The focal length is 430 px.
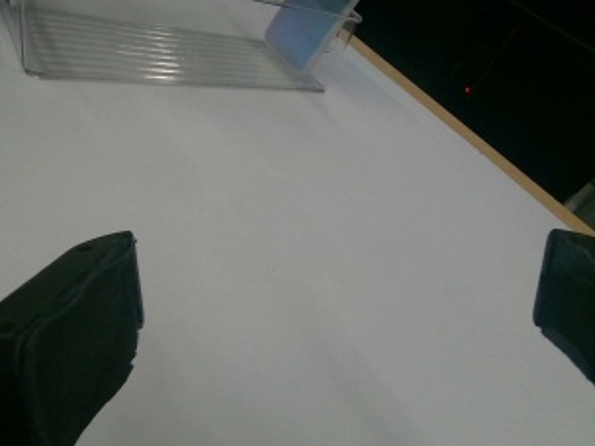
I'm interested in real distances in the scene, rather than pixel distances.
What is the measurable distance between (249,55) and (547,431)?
0.365 m

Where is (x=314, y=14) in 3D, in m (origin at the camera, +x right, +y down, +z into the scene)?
(0.016, -0.192, 0.388)

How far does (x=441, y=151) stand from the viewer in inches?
16.39

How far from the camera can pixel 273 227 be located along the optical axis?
0.809 ft

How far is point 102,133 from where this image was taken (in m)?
0.248

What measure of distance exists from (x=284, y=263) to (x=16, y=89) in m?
0.186

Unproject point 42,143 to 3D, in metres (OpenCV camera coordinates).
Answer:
(-0.135, -0.042, 0.224)

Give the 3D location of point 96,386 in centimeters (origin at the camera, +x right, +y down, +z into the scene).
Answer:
(-3.4, 2.7, 7.2)

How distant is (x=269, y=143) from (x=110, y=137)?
0.353ft

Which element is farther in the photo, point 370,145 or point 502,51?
point 502,51

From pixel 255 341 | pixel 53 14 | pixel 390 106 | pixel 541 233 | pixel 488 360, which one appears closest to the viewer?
pixel 255 341

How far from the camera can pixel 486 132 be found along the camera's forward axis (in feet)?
5.913

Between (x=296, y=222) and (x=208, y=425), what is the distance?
130 mm

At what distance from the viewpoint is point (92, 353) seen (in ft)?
0.230

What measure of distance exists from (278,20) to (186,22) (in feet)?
0.292

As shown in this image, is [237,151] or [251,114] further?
[251,114]

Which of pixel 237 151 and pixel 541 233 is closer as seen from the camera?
pixel 237 151

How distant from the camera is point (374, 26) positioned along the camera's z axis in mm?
1463

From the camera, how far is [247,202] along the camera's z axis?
0.832 feet

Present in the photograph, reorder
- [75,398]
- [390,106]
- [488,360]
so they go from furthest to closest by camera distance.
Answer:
1. [390,106]
2. [488,360]
3. [75,398]

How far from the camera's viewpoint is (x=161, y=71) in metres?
0.320

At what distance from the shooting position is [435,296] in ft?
0.848

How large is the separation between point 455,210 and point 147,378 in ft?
0.878
